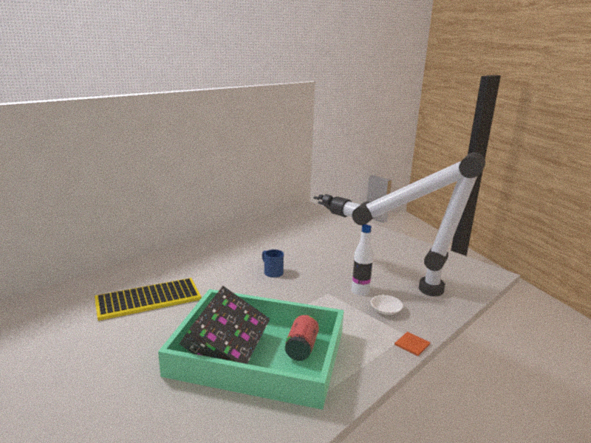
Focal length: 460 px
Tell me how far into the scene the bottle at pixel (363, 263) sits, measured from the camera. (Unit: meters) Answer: 1.46 meters.
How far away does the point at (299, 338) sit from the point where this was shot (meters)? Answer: 1.16 meters.
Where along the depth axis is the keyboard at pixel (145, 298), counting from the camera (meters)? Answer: 1.42 meters.
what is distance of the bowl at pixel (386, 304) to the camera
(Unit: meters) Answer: 1.45 meters.
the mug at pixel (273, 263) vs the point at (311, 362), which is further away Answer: The mug at pixel (273, 263).
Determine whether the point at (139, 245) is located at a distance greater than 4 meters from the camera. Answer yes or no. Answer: No.
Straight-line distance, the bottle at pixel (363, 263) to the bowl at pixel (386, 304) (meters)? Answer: 0.15 meters.
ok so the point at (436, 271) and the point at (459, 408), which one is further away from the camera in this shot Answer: The point at (459, 408).
